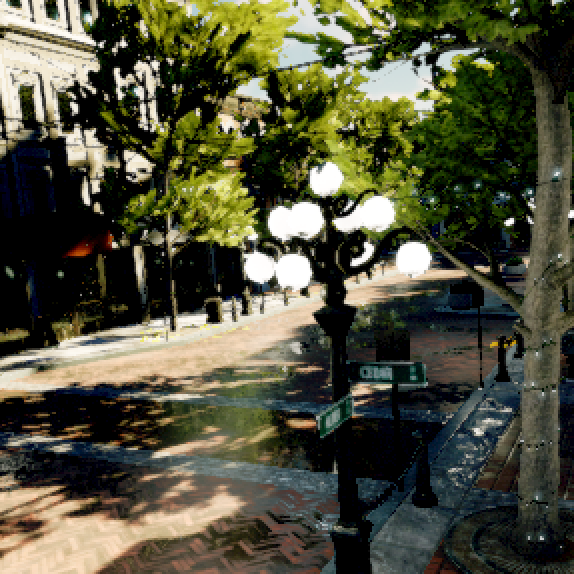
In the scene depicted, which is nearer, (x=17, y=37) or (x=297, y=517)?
(x=297, y=517)

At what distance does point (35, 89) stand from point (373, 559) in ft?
65.9

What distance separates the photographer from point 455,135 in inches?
265

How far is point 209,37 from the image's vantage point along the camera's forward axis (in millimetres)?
18927

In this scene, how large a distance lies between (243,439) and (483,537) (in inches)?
192

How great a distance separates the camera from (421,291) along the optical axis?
95.6ft

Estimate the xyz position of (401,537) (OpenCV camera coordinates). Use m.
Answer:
(1.17, 2.61, 6.51)

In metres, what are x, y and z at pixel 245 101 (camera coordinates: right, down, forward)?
(-2.16, -9.13, 32.53)

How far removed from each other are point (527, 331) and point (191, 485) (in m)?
5.03

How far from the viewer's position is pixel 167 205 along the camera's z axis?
62.3 feet

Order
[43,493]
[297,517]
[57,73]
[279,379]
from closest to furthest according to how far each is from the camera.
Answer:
1. [297,517]
2. [43,493]
3. [279,379]
4. [57,73]

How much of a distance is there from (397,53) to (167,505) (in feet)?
20.2

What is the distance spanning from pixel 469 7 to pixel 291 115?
75.5 ft

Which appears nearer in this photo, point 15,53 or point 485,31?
point 485,31

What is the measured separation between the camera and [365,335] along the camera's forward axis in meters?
19.1

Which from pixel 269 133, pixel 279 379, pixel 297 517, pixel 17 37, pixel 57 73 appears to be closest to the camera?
pixel 297 517

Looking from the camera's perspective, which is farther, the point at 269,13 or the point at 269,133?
the point at 269,133

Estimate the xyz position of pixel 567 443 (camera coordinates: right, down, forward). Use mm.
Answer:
(3864, 2194, 8878)

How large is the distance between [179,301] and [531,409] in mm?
21854

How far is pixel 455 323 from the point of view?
2000 cm

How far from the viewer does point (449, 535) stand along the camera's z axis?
21.2 ft

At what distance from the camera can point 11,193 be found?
20436mm

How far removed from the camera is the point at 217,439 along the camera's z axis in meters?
10.5
